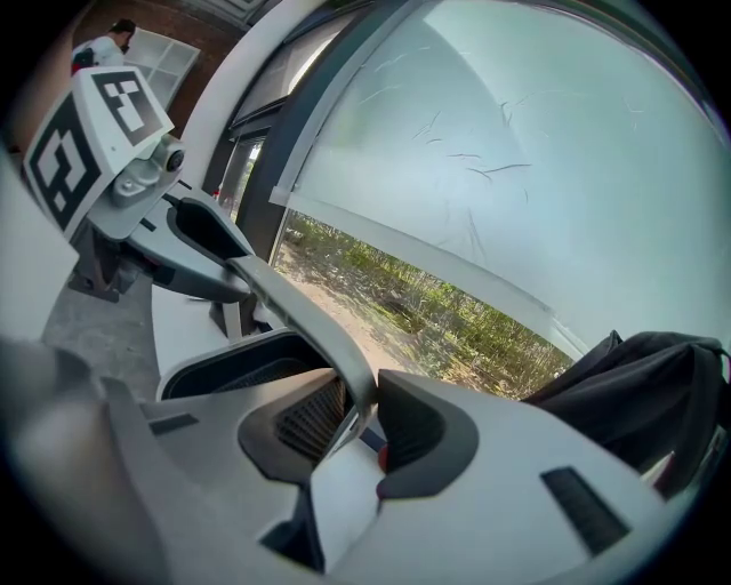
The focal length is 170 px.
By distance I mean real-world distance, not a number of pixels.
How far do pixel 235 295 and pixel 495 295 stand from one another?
337mm

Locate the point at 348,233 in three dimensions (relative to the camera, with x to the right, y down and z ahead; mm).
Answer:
(-35, -122, 371)

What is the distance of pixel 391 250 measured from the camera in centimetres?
32.7

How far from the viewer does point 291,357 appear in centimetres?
28.7

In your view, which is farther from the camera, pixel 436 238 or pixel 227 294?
pixel 436 238

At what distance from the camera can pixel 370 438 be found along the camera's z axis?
294 mm

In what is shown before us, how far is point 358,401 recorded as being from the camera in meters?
0.09

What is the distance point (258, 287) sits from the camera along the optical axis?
0.379 feet

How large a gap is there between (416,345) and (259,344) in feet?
3.12

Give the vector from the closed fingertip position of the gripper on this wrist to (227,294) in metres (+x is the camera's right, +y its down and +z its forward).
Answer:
(-0.096, -0.049, 0.003)

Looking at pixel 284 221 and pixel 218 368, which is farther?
pixel 284 221

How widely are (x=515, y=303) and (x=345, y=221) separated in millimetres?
368

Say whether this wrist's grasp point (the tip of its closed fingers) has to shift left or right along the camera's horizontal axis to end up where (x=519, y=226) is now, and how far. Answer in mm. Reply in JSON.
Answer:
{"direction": "right", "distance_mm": 254}

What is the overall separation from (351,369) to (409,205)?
305mm

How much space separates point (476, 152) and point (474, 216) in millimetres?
127

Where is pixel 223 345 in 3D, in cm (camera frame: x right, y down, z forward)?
(-36.7, 14.9, 36.1)

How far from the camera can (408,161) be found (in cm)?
29.3

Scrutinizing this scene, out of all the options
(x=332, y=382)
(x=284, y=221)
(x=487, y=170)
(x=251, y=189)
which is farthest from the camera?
(x=284, y=221)

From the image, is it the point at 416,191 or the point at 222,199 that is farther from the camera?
the point at 222,199

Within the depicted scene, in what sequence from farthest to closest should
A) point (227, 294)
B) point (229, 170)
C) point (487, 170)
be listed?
point (229, 170), point (487, 170), point (227, 294)

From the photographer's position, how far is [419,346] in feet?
3.29

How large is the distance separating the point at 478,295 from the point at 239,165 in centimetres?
125.6

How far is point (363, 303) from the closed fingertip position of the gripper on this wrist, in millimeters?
1058

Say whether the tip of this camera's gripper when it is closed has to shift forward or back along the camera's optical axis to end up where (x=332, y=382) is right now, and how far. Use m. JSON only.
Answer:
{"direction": "back", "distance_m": 0.020}

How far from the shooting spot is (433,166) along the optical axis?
0.27m

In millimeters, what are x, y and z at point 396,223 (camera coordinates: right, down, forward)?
(62, -125, 316)

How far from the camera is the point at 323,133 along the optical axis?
1.318 feet
